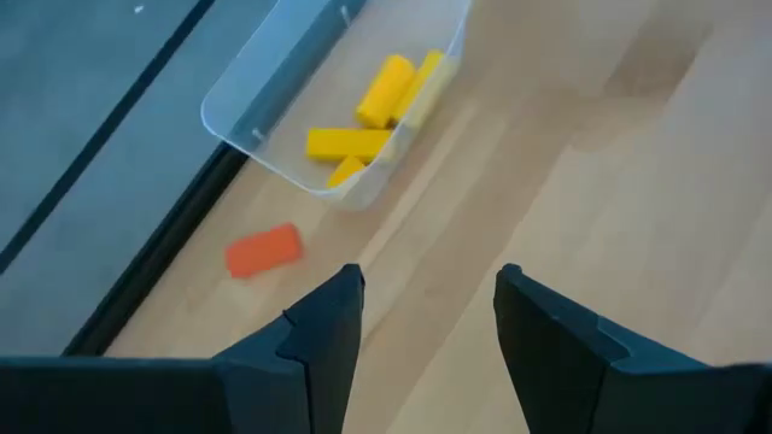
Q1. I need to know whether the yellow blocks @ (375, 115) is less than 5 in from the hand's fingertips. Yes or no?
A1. No.

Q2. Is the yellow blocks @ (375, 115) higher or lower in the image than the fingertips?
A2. Higher.

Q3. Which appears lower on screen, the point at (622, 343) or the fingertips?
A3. The point at (622, 343).

